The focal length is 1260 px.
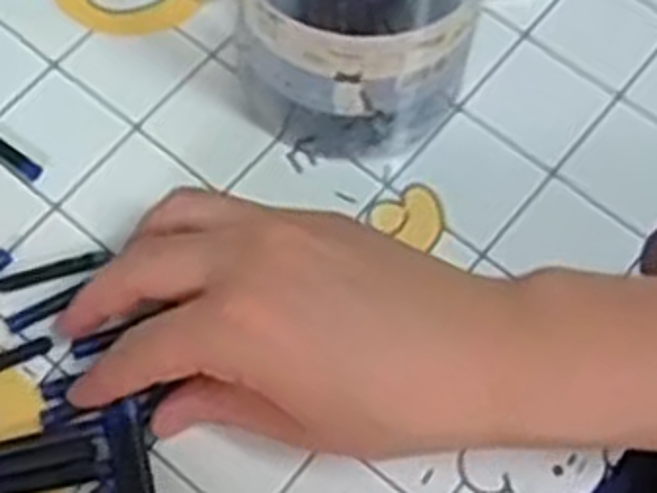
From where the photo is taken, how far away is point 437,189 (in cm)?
53.5

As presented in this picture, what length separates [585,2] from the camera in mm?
577

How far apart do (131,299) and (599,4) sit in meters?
0.264

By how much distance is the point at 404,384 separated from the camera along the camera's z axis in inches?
16.11

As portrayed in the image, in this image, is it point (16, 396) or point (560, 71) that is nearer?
point (16, 396)

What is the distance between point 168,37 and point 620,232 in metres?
0.212

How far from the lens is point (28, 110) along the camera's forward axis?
536 mm

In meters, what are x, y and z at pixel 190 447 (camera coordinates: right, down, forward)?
(-0.052, 0.076, 0.477)

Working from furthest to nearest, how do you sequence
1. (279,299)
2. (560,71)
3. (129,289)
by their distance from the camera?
1. (560,71)
2. (129,289)
3. (279,299)

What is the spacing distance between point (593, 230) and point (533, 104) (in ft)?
0.210

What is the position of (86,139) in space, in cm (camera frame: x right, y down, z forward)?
(-10.3, -4.6, 53.2)

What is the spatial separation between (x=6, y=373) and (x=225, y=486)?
9.5 cm

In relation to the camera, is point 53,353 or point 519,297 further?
point 53,353

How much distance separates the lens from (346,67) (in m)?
0.467

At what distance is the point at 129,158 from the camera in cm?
52.9

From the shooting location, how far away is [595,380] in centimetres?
40.9

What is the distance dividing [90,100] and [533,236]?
0.647 ft

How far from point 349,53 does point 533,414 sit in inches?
5.72

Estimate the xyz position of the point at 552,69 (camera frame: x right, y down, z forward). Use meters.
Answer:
(0.099, -0.079, 0.563)

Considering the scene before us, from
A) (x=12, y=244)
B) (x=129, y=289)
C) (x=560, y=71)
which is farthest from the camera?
(x=560, y=71)

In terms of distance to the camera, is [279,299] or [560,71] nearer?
[279,299]

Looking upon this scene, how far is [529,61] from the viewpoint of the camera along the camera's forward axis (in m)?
0.565

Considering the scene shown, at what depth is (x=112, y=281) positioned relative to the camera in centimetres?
46.3
